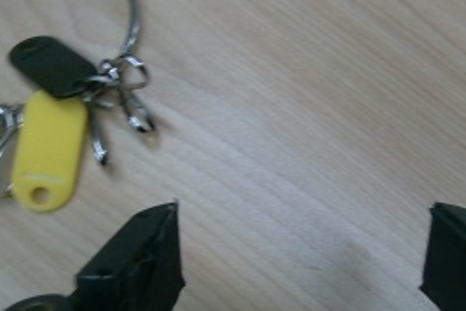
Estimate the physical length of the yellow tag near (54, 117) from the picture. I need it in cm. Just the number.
4.3

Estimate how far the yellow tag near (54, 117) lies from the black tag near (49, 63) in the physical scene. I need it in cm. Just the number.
2.3

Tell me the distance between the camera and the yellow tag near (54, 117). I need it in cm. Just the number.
14.6

